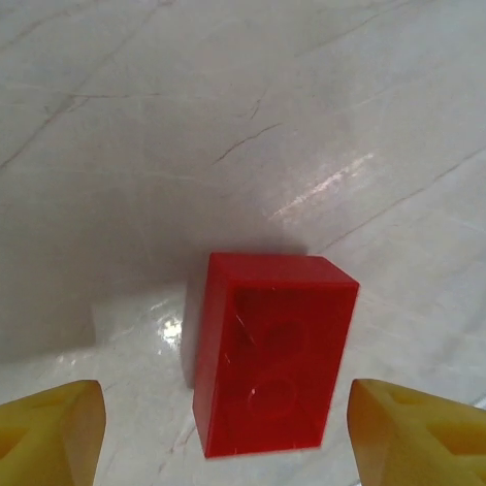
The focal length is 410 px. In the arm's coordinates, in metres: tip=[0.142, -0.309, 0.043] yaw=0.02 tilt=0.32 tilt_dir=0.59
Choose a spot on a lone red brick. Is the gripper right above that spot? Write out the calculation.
Lone red brick: pixel (270, 353)
Where the gripper would land: (222, 394)
Offset right in the picture ~ 0.012 m
Offset up in the picture ~ 0.010 m
Picture right, in the arm's axes = (cos(yaw), sin(yaw)) = (cos(0.02), sin(0.02)) = (1.000, 0.020)
Picture up, in the arm's axes = (-sin(yaw), cos(yaw)) = (-0.020, 1.000)
Move = offset right * picture right + offset up * picture up = 0.012 * (1.000, 0.020) + 0.010 * (-0.020, 1.000) = (0.012, 0.010) m
New position = tip + move = (0.142, -0.309) + (0.012, 0.010) = (0.154, -0.299) m
Distance to move = sqrt(0.012**2 + 0.010**2) = 0.016 m
Lined up (within 0.02 m)? 0.016 < 0.02, so yes
